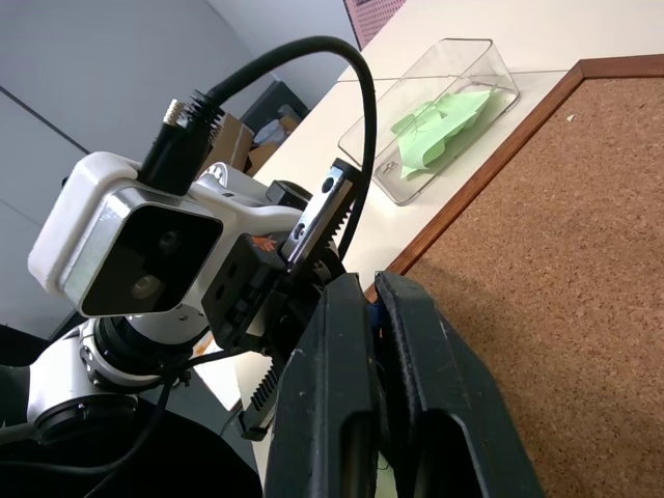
Of the two, the surface at 79,282 and the surface at 497,102, which is closest to the camera? Pretty sure it's the surface at 79,282.
Find the distance between the surface at 67,359 and the camera. Use cm. No need to be exact. 28 cm or so.
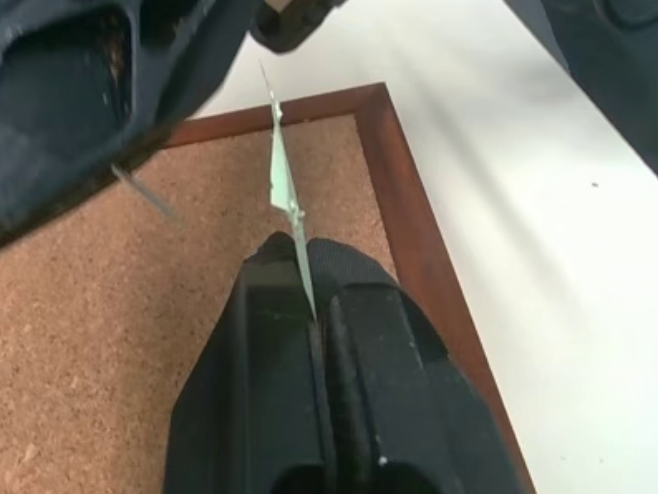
Of the two, the surface at 391,37 and the surface at 474,290, which is closest to the camera? Pretty sure it's the surface at 474,290.
Find the distance between the surface at 208,52 and the camera. Use cm. No need to be exact. 7 cm or so.
